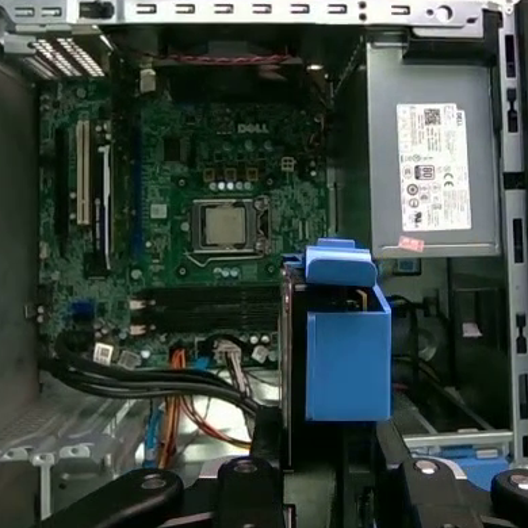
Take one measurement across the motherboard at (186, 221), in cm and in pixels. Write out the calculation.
Actual span ≈ 24.2 cm
Edge pixels: (39, 219), (326, 223)
Apparent span = √((326 − 39)² + (223 − 219)²) = 287 px
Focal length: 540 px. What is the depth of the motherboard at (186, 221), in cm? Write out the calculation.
Depth = focal length × actual span / apparent span = 540 × 24.2 / 287 = 45.5 cm
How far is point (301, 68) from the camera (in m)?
0.331
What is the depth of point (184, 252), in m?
0.452
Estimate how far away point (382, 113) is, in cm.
32.6
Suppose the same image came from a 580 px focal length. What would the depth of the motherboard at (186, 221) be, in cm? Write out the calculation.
Depth = focal length × actual span / apparent span = 580 × 24.2 / 287 = 48.9 cm
